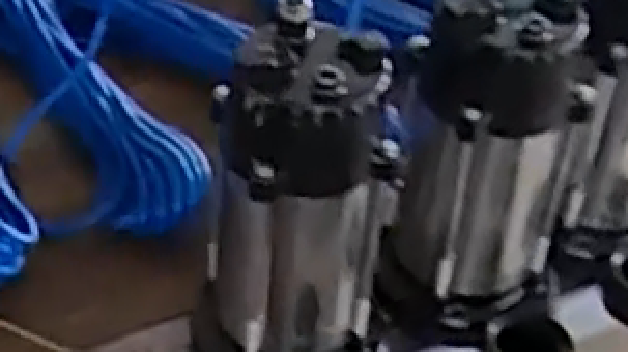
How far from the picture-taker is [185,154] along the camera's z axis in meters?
0.901

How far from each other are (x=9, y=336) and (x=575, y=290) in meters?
0.405

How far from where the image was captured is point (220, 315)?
2.590ft

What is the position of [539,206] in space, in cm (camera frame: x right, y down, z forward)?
(14.4, 1.9, 80.0)

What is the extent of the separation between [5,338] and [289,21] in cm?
30.8

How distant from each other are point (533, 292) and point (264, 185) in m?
0.258

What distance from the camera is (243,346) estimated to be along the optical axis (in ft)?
2.492

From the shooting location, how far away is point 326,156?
0.665m

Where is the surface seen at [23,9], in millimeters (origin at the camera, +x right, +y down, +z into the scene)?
(-272, -156, 1096)

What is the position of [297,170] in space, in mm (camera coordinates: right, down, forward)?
(-10, -3, 669)

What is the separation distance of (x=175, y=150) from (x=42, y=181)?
0.127 m

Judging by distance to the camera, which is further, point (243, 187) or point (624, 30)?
point (624, 30)

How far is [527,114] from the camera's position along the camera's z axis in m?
0.733

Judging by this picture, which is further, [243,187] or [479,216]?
[479,216]

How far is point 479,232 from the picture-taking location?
810 mm

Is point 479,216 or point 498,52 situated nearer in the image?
point 498,52

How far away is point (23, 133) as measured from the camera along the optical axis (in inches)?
37.50

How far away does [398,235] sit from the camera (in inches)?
33.20

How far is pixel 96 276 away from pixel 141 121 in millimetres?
146

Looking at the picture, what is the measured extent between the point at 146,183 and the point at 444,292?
247mm

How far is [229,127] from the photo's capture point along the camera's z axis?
0.703 metres
